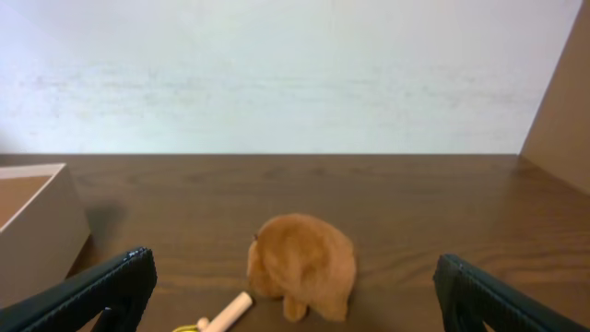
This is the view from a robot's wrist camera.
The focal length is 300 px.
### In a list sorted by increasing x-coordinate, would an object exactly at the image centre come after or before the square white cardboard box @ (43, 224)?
after

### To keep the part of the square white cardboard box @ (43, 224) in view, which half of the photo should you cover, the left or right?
right

